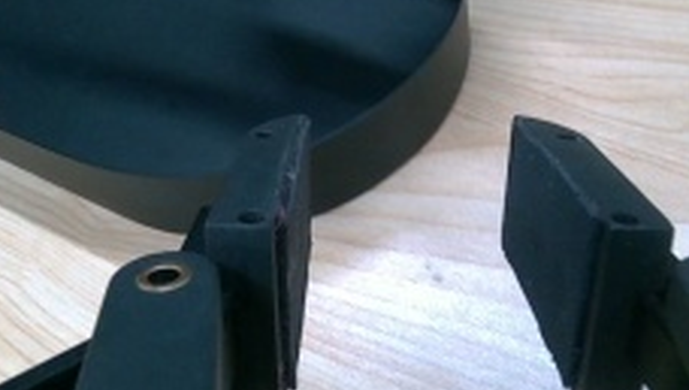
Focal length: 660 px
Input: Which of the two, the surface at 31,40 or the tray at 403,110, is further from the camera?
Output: It would be the surface at 31,40.
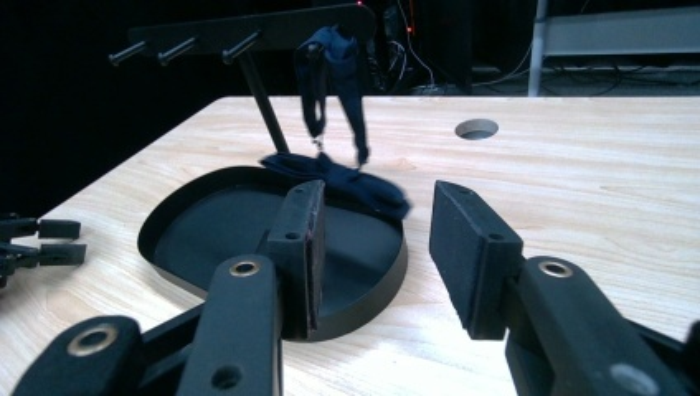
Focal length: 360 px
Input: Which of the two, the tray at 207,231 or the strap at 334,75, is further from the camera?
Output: It would be the tray.
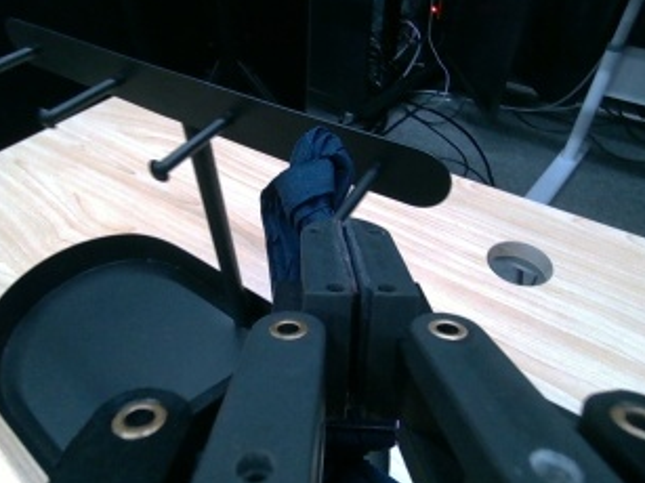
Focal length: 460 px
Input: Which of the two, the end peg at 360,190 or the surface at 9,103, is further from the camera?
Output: It would be the surface at 9,103.
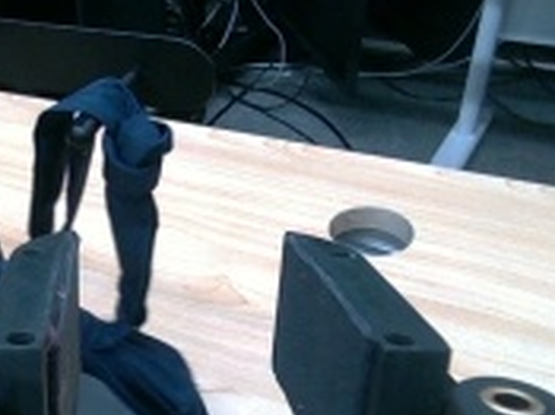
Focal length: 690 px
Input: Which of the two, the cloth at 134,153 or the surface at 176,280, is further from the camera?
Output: It would be the surface at 176,280.
